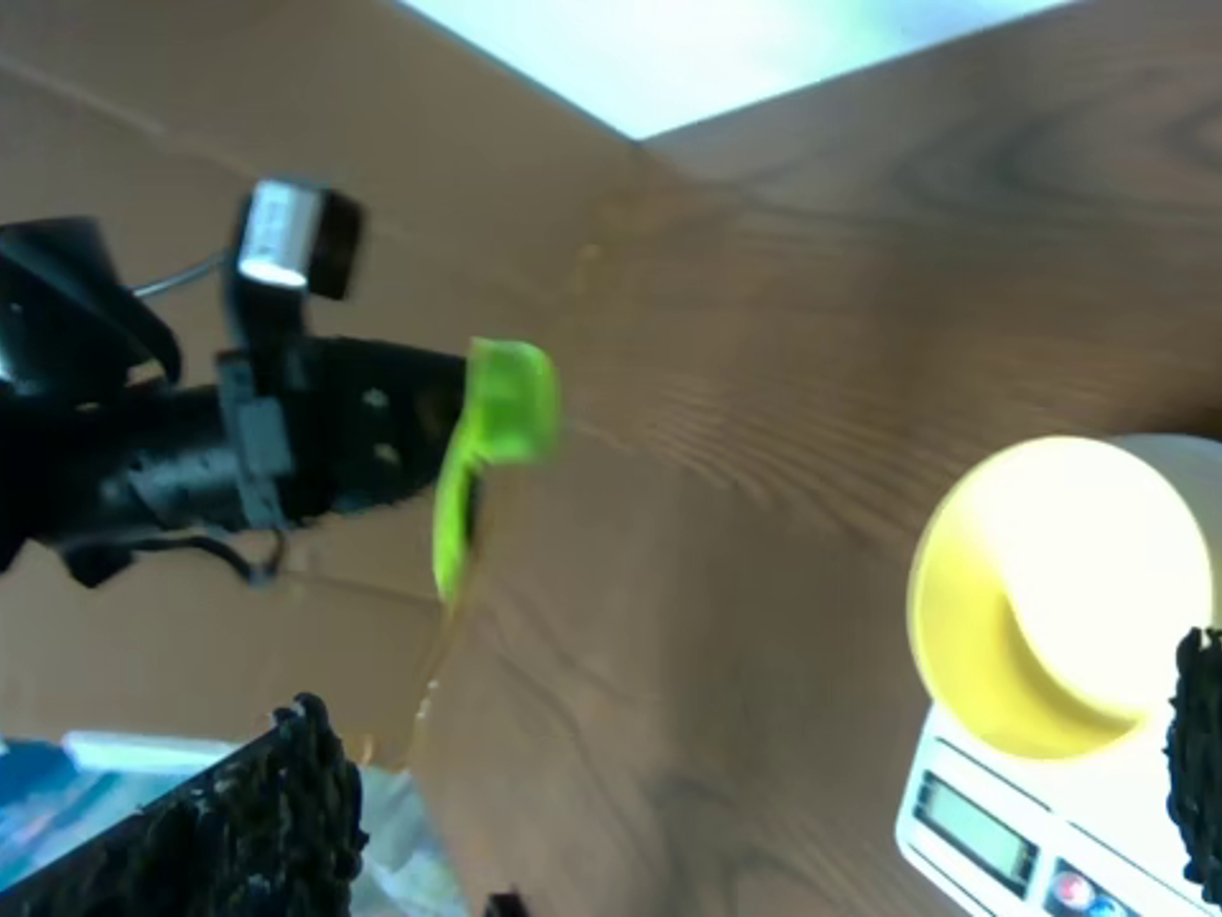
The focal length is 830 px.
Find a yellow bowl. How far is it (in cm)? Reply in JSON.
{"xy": [1062, 576], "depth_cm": 33.8}
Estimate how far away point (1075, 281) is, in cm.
43.1
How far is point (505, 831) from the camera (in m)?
0.744
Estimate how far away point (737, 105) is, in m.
0.808
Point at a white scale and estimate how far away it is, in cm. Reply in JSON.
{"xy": [1034, 836], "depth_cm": 33.9}
